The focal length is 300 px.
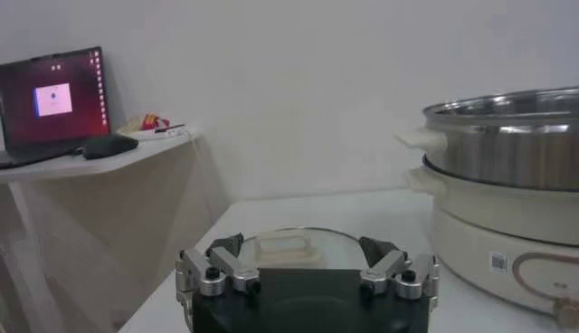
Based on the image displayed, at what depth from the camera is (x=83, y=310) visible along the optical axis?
1037mm

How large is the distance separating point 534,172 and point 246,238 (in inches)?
18.98

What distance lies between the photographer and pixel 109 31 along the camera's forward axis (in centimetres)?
74.8

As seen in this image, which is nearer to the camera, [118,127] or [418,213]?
[418,213]

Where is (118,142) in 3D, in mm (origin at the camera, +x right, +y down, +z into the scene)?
(-303, -44, 521)

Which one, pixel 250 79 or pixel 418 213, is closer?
pixel 418 213

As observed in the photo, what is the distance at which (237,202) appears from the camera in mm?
820

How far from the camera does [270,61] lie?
0.71 metres

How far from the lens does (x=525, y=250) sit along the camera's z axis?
0.998 feet

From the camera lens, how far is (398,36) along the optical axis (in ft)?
2.13

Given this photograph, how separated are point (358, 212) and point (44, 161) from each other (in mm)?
637

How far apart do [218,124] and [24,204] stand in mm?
726

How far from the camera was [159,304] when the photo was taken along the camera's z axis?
450mm

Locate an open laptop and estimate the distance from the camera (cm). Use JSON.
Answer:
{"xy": [51, 104], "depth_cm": 79.2}

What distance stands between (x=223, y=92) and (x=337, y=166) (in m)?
0.34

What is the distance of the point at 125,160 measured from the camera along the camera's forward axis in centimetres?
48.1

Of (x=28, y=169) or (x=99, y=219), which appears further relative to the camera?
(x=99, y=219)

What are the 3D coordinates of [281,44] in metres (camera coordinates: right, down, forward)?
(-0.021, -0.286, 0.692)
